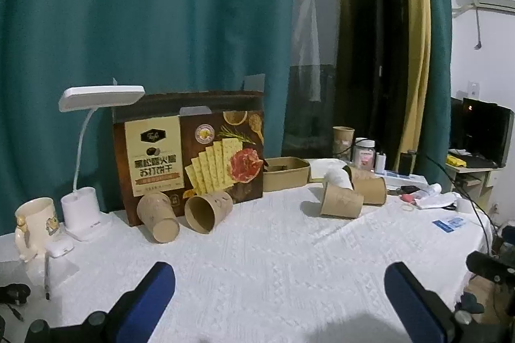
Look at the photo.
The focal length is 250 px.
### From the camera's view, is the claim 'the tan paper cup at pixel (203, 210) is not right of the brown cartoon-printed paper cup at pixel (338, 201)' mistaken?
no

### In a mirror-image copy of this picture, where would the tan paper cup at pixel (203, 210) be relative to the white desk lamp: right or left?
left

